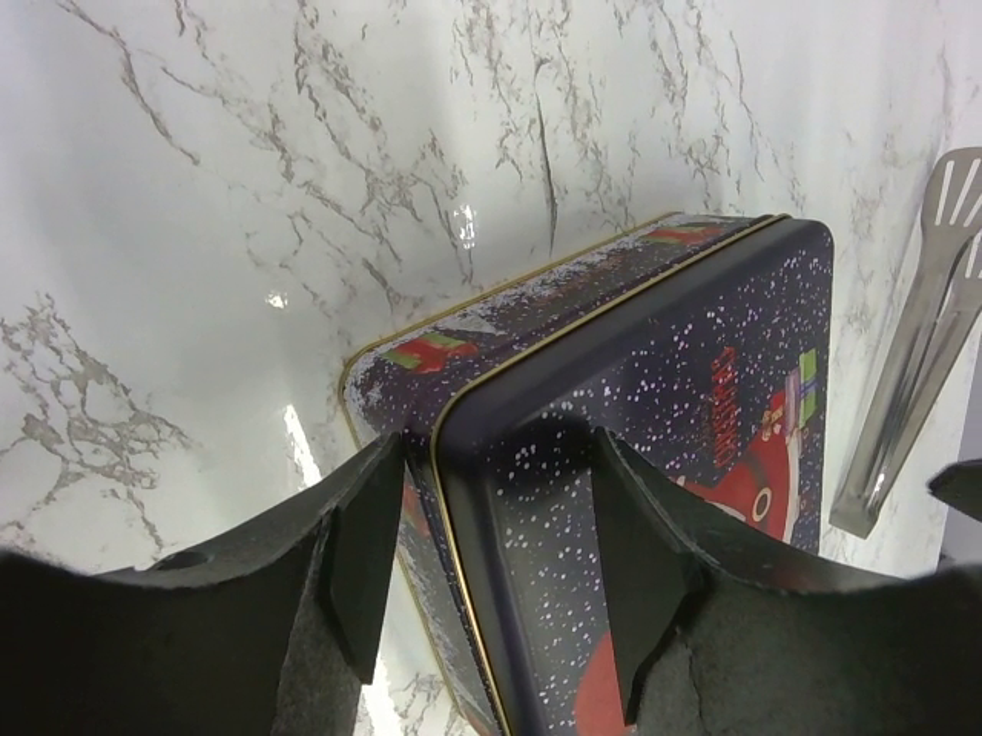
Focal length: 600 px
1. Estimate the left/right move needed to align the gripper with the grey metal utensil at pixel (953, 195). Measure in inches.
The side-to-side move that centers the gripper on the grey metal utensil at pixel (953, 195) is 11.9 inches right.
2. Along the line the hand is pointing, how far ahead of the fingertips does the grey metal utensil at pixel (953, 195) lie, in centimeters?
Measured along the approach axis, the fingertips are short of the grey metal utensil at pixel (953, 195) by 25.9 centimeters.
